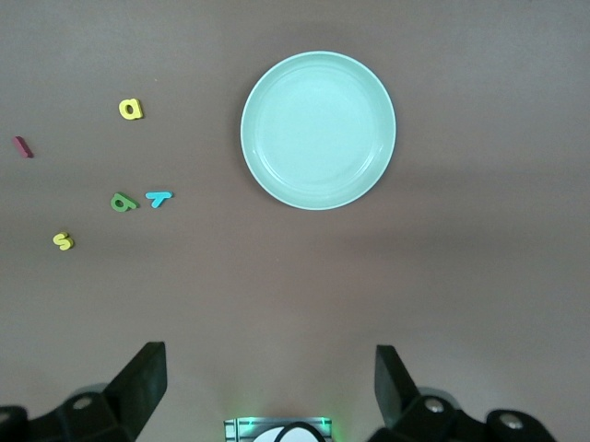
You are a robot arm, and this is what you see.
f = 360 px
fingertip approach offset of the blue plate at pixel 318,117 (cm): 32.5
Fingers up or down in cam image for the blue plate at pixel 318,117: up
L/R of the blue plate at pixel 318,117 w.r.t. gripper: right
